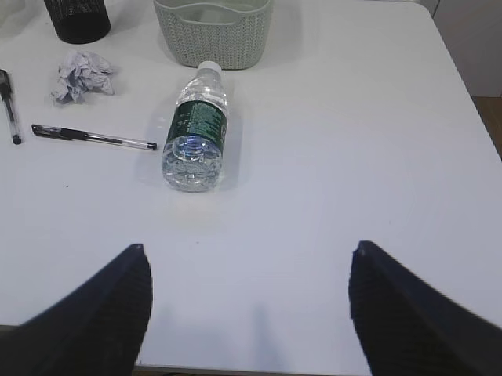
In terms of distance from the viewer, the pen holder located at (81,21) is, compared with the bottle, farther.
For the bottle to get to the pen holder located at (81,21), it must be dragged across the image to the left.
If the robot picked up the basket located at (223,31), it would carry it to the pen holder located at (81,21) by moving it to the left in the frame.
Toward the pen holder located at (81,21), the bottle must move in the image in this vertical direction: up.
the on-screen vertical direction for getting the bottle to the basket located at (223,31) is up
